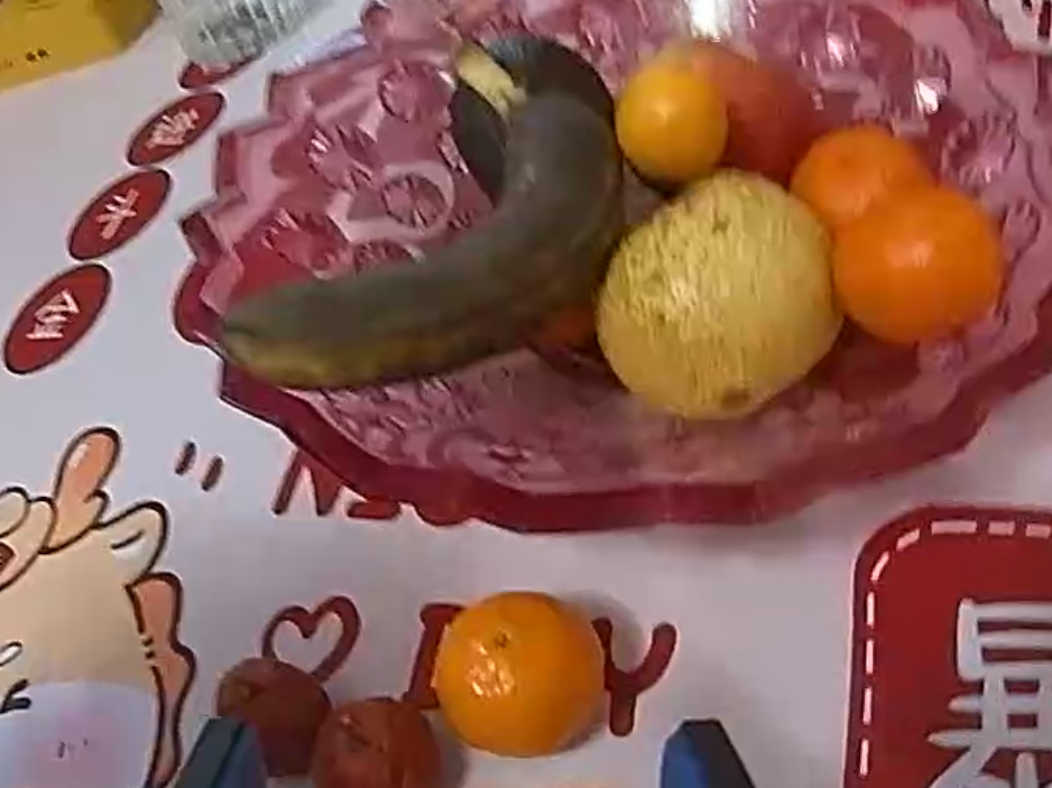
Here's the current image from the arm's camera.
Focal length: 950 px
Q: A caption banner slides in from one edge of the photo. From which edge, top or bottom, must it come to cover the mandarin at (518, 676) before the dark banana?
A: bottom
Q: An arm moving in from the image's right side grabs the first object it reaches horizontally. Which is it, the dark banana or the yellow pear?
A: the yellow pear
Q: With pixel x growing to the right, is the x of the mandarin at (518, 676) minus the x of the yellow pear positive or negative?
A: negative
